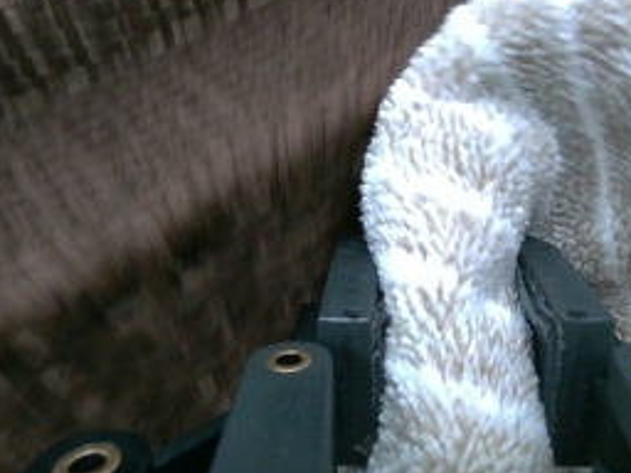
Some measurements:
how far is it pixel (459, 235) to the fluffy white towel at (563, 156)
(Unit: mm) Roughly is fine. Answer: 26
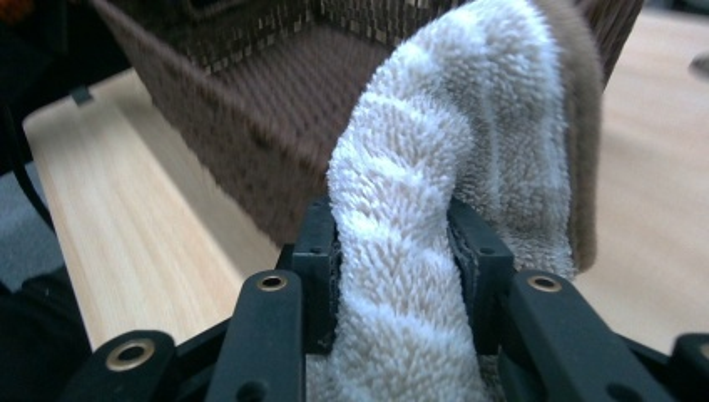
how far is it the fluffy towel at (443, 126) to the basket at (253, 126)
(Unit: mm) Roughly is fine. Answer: 94
